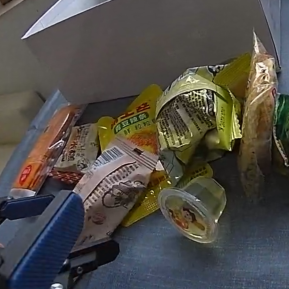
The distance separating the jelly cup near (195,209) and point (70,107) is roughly 25.8 centimetres.
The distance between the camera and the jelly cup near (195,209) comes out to 18.7 centimetres.
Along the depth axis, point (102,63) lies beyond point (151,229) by 10.2 centimetres.
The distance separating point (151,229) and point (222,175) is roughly 7.0 centimetres.
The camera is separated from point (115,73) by 34.2 centimetres.
